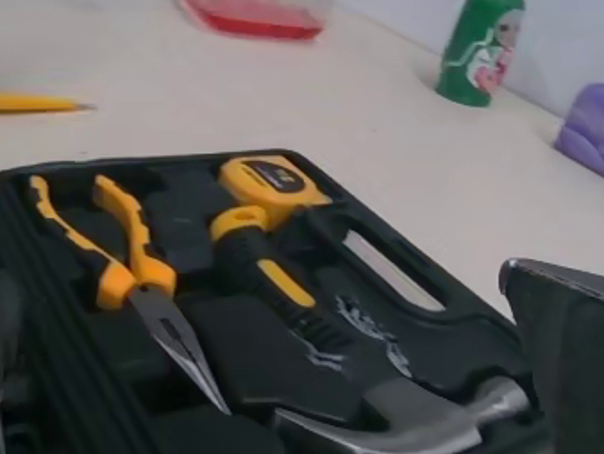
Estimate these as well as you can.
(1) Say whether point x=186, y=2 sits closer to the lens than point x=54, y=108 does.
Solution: no
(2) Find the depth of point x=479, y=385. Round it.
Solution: 29 cm
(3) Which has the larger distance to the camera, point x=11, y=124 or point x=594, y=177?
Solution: point x=594, y=177
